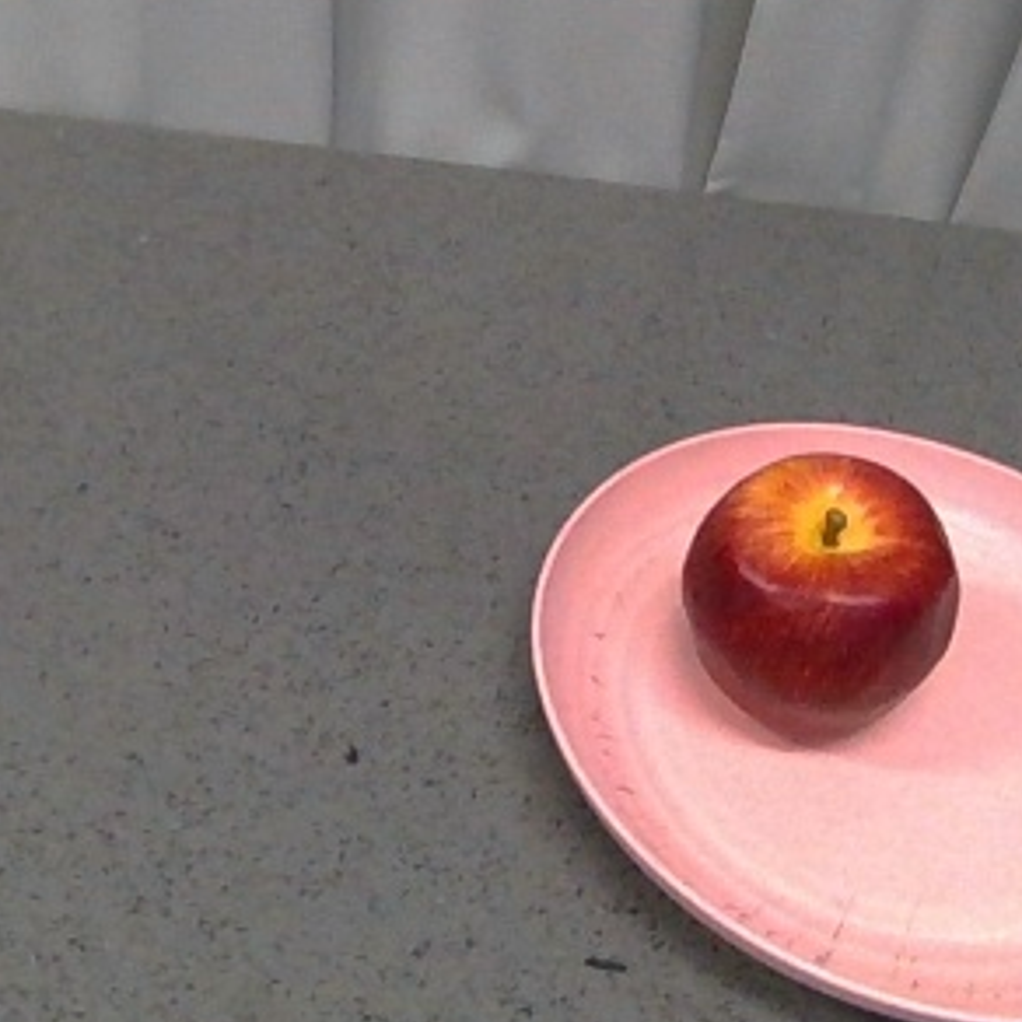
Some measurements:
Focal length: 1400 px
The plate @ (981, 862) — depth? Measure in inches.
The camera is 15.7 in from the plate @ (981, 862).
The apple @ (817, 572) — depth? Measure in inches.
The camera is 15.8 in from the apple @ (817, 572).
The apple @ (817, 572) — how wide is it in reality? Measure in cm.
Probably around 8.4 cm.
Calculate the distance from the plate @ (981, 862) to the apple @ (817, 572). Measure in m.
The distance is about 0.096 m.
